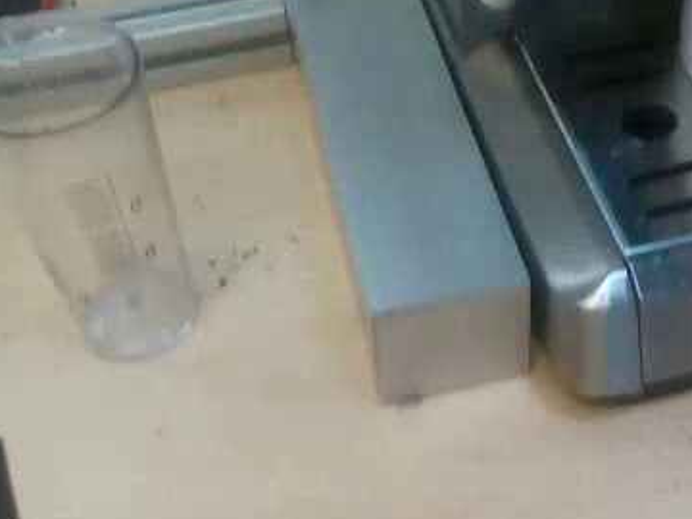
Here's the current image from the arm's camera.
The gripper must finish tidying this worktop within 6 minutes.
Prompt: Depth estimate for the pale wooden table @ (287, 502), please. (in cm) Use a full sentence.
Response: The pale wooden table @ (287, 502) has a depth from the camera of 36.4 cm.

Prompt: Estimate the distance that separates the point at (0, 243) and the pale wooden table @ (287, 502). (in cm) Use a full sentence.
Response: The segment joining the point at (0, 243) and the pale wooden table @ (287, 502) has a length of 16.0 cm.

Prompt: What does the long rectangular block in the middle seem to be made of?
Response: It seems to be made of brushed metal.

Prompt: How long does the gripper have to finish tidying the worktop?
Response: It has 6 minutes.

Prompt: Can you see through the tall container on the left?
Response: Yes, it's see-through.

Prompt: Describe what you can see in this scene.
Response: A clear cylindrical container stands on a pale, wood-look surface, with some dark crumbs scattered beside it. A long silver-grey rectangular block lies near the middle, with a shiny rounded bar behind it. On the right is part of a metallic appliance with dark slots in its top.

